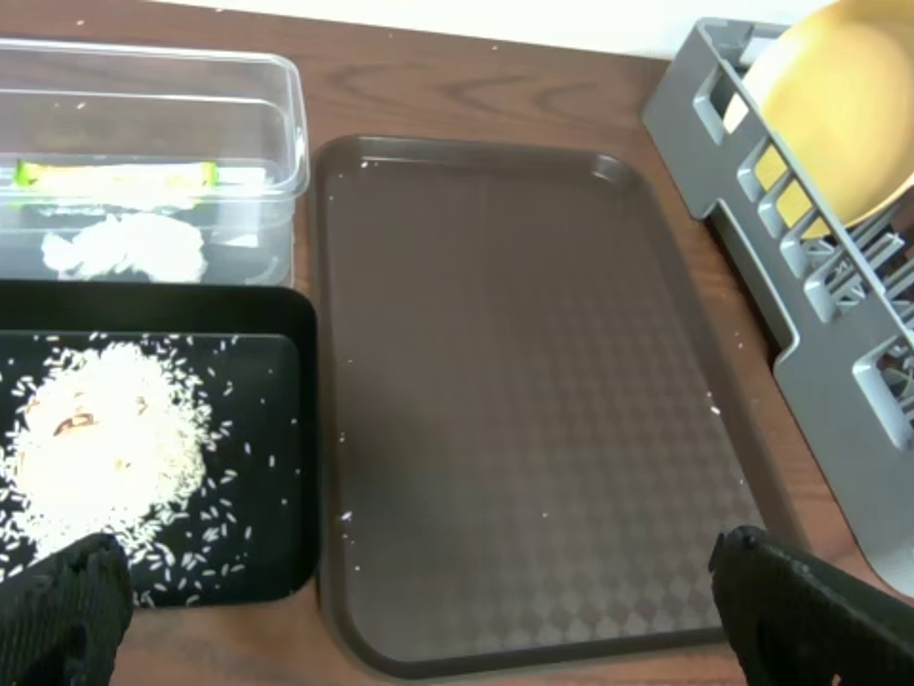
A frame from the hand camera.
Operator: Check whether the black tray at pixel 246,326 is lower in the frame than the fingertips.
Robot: No.
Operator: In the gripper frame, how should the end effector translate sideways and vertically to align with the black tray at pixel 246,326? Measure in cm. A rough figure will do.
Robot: Go 11 cm to the left and 10 cm down.
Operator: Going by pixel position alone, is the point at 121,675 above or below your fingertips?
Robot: The point at 121,675 appears below the fingertips in the photo.
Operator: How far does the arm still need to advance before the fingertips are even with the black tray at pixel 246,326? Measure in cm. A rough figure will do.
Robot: Approximately 30 cm.
